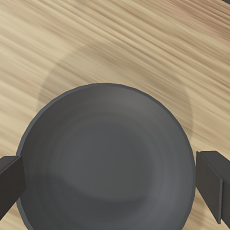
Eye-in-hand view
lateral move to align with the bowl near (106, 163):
left by 0.008 meters
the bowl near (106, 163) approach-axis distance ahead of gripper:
0.080 meters
